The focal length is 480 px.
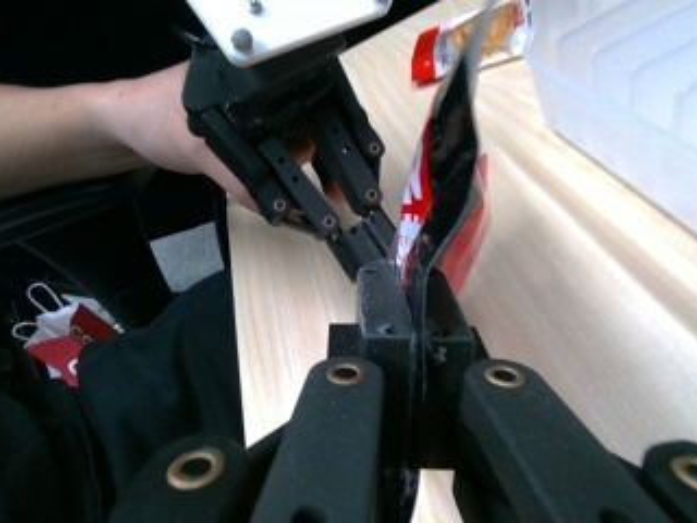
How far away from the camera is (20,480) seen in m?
0.247

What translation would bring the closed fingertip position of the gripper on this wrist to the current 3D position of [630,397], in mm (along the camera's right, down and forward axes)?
(92, 42, 56)

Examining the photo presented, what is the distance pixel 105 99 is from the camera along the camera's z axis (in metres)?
0.282

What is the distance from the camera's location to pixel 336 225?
0.685 ft

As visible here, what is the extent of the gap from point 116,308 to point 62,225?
0.364 ft

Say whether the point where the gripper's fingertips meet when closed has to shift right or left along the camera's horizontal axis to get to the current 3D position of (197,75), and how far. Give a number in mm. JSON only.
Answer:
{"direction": "left", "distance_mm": 74}

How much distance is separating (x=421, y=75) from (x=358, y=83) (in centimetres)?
7.2

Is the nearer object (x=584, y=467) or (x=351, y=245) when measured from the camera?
(x=584, y=467)

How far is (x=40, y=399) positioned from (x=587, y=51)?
389mm

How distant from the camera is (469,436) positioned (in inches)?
2.70

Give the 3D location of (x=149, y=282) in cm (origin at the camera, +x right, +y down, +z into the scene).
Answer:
(-19.4, 2.0, 46.0)

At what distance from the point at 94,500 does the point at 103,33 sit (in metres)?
0.927

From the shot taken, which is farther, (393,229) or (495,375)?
(393,229)

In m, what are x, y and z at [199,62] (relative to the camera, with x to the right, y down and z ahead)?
(-0.064, -0.085, 0.202)

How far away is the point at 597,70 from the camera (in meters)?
0.214

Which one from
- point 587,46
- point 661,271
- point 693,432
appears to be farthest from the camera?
point 587,46

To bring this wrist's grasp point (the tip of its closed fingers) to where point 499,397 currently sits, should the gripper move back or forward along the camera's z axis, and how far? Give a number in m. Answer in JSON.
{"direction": "back", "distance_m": 0.048}

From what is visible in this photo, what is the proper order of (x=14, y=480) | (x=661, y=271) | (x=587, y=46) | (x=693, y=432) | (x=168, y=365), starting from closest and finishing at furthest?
(x=693, y=432)
(x=661, y=271)
(x=587, y=46)
(x=14, y=480)
(x=168, y=365)

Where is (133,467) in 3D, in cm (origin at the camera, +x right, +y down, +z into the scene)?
(-12.2, 11.7, 26.8)

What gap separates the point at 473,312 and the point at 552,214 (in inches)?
2.69

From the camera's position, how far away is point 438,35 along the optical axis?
0.403 metres

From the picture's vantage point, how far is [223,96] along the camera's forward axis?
7.97 inches

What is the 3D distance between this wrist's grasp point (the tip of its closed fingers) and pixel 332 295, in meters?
0.152

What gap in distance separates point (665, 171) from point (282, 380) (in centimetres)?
19.2

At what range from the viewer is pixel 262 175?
0.208 m

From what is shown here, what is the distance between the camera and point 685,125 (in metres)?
0.179

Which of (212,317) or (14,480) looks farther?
(212,317)
